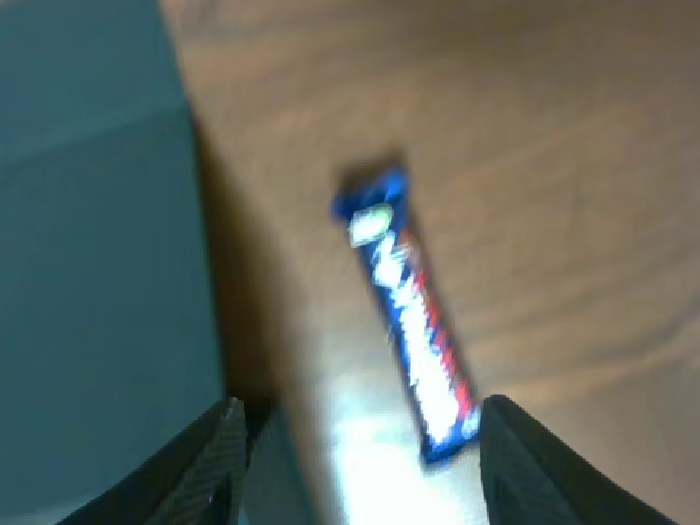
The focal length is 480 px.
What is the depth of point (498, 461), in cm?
7.8
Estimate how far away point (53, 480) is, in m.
0.188
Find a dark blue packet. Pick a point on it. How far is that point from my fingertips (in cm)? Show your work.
Where the fingertips would meet: at (356, 433), depth ≈ 9.5 cm
Dark blue packet: at (369, 206), depth ≈ 22.8 cm
Ahead = object depth - fingertip depth = 22.8 - 9.5 = 13.3 cm
Right of the fingertips ≈ 0.6 cm
Down from the fingertips ≈ -6.1 cm
Straight-line distance = √(ahead² + right² + down²) = √(13.3² + 0.6² + (-6.1)²) = 14.6 cm
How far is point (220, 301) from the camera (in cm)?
25.4
